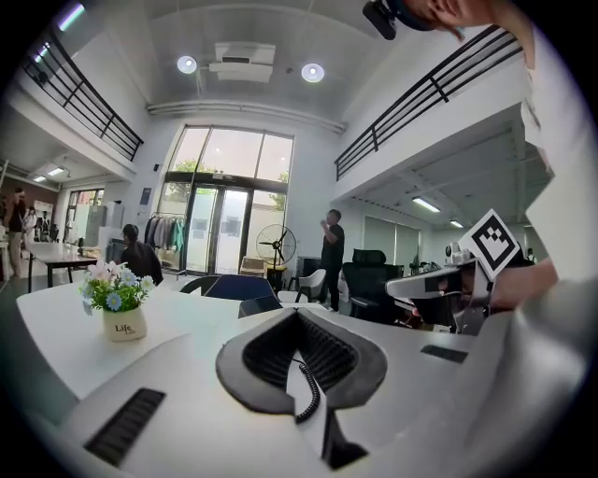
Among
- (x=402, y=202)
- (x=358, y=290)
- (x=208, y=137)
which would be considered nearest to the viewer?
(x=358, y=290)

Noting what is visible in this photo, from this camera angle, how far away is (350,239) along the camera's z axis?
149.39 inches

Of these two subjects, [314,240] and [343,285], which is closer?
[343,285]

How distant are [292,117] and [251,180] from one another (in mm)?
2226

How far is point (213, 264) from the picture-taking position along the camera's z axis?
3.189 metres

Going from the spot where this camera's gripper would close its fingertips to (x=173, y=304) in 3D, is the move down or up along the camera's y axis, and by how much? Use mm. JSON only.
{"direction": "down", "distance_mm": 204}

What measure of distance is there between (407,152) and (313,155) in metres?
2.717

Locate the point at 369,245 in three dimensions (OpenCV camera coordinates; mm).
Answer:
(2259, 193, 3994)

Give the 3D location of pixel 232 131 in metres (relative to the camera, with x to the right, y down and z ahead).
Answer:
(-1.904, -3.276, 3.476)

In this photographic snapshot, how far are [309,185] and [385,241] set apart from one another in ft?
9.941

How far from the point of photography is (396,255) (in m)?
4.254

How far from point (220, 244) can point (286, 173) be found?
8.474ft

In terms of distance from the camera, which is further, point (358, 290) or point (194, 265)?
point (194, 265)

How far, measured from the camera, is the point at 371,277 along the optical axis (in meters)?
1.163

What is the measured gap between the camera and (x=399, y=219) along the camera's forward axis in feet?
14.017

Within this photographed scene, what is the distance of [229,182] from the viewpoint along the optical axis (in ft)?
10.946

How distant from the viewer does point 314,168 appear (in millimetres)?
3665

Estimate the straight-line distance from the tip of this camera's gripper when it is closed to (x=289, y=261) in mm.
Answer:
3196

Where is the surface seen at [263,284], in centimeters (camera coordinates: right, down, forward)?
(-18.2, 26.8, 79.9)

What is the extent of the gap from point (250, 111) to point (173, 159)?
8.523ft

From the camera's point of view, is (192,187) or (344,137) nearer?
(192,187)

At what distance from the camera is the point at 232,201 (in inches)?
134.84

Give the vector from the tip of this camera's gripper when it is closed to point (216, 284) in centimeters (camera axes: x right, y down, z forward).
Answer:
(-45.1, 20.4, 60.9)

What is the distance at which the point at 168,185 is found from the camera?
2.953 meters

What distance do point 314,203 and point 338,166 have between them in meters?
1.377

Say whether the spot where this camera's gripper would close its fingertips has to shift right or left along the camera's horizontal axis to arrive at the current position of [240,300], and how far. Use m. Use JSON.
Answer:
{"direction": "left", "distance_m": 0.303}

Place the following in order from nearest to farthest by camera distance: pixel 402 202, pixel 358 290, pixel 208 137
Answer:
pixel 358 290 < pixel 402 202 < pixel 208 137
